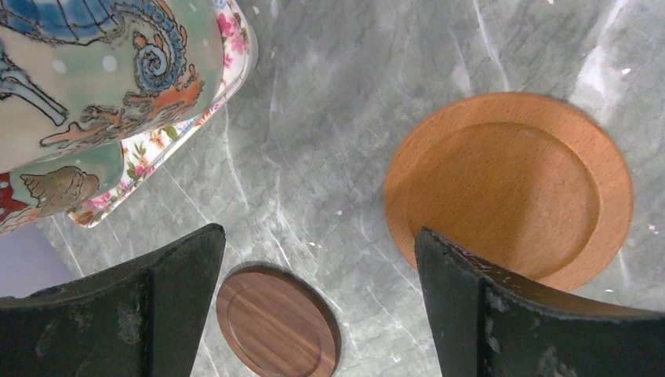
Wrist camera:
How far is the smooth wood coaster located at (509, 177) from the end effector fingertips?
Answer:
About 8.1 cm
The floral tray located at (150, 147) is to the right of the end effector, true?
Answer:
No
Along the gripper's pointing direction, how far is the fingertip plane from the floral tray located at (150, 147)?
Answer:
About 7.3 cm
